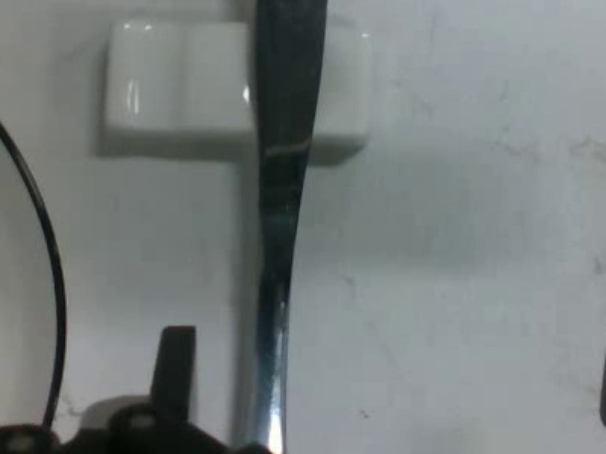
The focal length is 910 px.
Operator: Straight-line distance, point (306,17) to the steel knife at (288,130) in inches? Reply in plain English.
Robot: ~1.2 inches
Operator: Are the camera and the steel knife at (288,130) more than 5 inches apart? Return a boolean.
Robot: True
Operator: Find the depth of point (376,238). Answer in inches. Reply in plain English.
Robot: About 10.0 inches from the camera.
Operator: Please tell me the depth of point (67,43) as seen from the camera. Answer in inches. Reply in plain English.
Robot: Roughly 9.9 inches from the viewpoint.
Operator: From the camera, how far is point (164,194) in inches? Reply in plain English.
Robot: 9.9 inches or so.
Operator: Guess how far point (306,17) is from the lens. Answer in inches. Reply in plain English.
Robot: Its depth is about 9.2 inches.
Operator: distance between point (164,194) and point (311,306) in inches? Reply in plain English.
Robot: Approximately 2.0 inches.
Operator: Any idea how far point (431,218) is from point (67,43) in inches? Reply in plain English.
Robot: Roughly 4.4 inches in a straight line.
